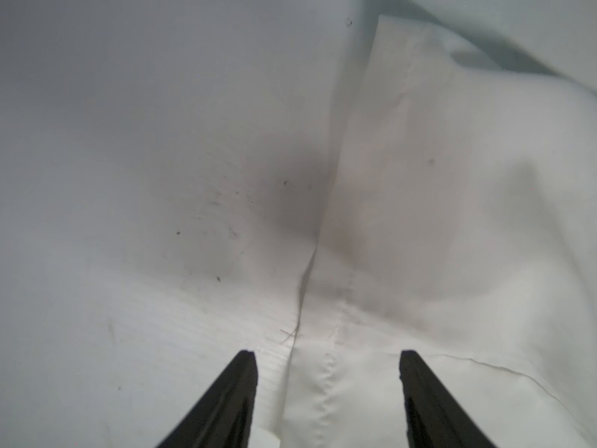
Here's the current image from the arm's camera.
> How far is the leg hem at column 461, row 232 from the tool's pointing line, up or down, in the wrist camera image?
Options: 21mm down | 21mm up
21mm up
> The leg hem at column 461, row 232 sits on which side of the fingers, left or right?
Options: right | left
right
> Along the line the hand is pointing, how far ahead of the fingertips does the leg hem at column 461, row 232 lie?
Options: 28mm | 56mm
56mm
